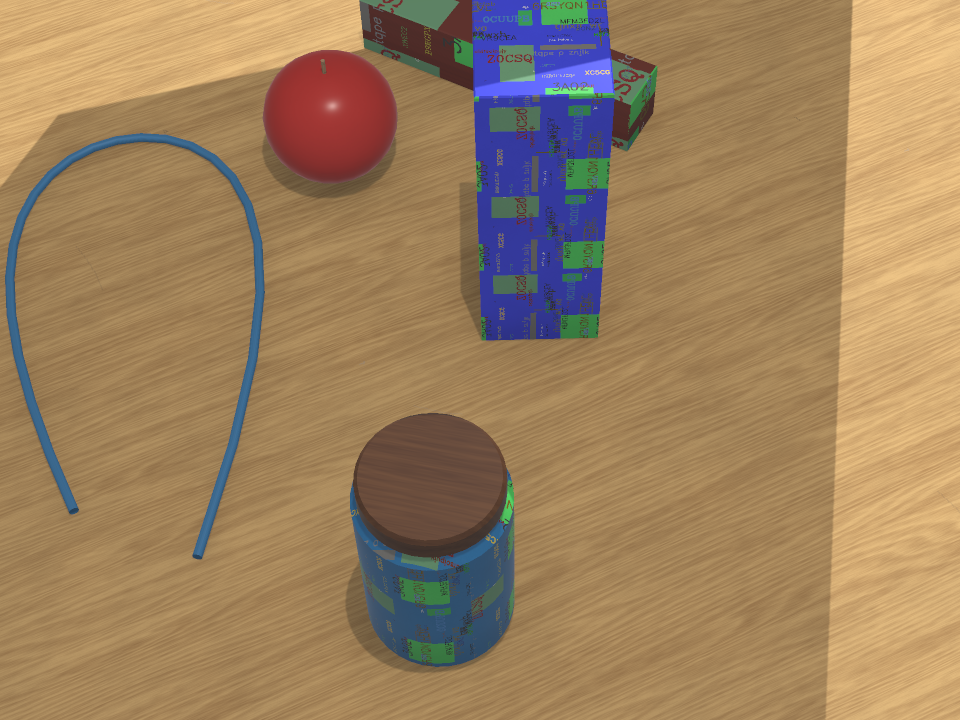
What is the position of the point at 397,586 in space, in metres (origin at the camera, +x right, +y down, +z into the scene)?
(-0.039, 0.108, 0.768)

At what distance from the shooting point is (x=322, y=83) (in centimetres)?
97.7

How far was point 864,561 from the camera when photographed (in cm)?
87.1

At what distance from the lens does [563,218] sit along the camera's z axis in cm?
86.7

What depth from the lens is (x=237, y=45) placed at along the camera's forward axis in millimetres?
1106

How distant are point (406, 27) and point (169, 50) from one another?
170mm

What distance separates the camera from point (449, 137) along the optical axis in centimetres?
105.3

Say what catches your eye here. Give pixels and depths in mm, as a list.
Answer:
- box (541, 164): 831 mm

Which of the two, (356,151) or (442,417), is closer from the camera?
(442,417)

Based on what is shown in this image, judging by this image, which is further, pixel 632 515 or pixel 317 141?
pixel 317 141

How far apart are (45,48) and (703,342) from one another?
1.645 feet

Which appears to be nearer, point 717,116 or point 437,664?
point 437,664

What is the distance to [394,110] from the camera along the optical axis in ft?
3.293

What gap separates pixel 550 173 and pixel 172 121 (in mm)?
338

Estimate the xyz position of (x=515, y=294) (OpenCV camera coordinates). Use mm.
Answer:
(20, -38, 922)

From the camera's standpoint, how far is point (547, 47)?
2.653 feet

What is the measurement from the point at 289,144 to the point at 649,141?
9.29 inches

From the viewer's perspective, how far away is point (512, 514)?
2.510ft
